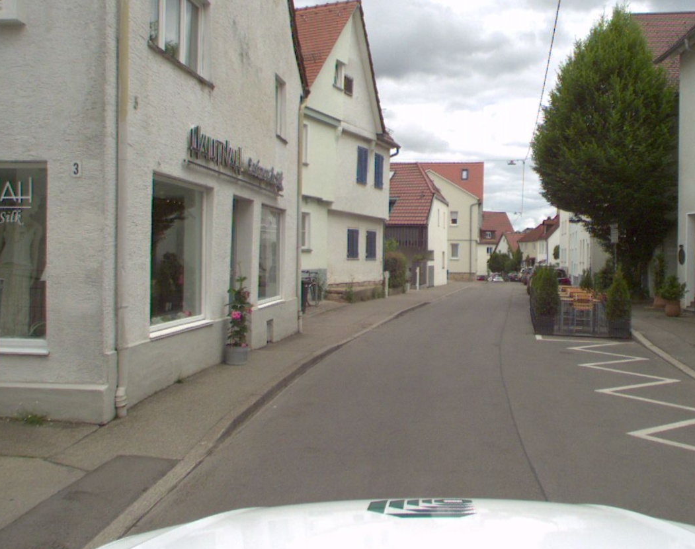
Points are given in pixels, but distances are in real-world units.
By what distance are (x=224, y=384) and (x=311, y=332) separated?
20.3 ft

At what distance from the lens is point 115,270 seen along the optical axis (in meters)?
6.10

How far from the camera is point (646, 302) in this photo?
71.1 feet

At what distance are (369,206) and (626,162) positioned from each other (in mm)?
9464

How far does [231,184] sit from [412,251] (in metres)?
32.9

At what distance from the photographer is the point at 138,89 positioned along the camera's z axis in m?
6.46

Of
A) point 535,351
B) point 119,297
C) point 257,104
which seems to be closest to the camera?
point 119,297

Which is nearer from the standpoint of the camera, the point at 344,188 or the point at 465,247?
the point at 344,188

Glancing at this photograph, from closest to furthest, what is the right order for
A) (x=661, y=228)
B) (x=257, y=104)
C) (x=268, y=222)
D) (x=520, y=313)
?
(x=257, y=104) < (x=268, y=222) < (x=520, y=313) < (x=661, y=228)

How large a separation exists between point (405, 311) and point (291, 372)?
11.3m

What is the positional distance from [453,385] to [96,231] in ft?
14.1

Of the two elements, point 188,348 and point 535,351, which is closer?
point 188,348

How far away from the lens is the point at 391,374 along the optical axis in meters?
8.69

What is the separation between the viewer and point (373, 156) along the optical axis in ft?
80.5

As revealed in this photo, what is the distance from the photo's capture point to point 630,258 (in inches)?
874

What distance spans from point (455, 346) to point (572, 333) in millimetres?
3630

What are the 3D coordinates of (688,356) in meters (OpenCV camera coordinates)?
(5.60, 1.33, 10.00)

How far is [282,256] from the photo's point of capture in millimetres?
12211

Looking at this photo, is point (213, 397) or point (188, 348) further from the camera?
point (188, 348)

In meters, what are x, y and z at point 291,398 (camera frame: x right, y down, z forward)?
(-0.58, 1.36, 7.31)

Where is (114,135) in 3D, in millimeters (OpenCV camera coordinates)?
(-2077, -1259, 6057)

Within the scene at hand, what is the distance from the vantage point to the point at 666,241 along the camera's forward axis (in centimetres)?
2166

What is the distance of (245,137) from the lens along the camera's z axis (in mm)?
9528
